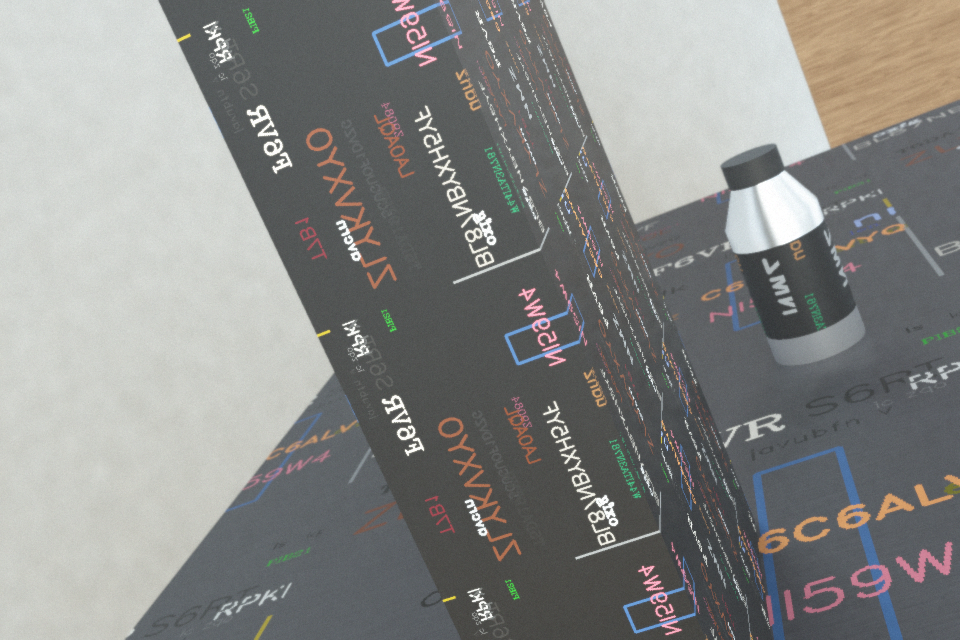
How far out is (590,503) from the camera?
0.294 meters

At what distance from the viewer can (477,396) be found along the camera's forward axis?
29.0cm

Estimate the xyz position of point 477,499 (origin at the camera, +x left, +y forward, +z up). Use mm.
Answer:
(1, 297, -42)

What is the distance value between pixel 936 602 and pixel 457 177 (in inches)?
9.13

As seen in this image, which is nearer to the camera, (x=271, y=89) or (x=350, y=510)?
(x=271, y=89)

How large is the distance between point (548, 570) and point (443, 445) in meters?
0.040

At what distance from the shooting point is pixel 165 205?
124.30 inches

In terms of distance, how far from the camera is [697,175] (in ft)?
15.556

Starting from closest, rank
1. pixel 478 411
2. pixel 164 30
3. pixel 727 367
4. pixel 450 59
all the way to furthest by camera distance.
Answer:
pixel 450 59
pixel 478 411
pixel 727 367
pixel 164 30

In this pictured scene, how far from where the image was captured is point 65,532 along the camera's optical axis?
9.407 feet

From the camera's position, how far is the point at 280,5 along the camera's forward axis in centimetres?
27.0

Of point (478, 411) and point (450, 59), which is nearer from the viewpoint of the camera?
point (450, 59)

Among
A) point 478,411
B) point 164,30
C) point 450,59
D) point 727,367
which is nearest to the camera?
point 450,59

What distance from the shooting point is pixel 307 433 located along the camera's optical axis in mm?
936

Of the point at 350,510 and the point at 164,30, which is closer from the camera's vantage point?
the point at 350,510

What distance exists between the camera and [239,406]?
3.228 metres

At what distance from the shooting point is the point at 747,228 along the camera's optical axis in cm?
63.4

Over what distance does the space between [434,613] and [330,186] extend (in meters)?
0.313

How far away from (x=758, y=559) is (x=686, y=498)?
13.1cm

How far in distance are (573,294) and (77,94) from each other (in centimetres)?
295.8

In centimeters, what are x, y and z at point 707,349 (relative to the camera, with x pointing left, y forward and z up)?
(-13.3, 73.4, -1.7)

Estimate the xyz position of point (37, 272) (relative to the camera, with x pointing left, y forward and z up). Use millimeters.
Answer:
(1021, 2903, 110)

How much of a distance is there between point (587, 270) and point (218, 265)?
2997 millimetres
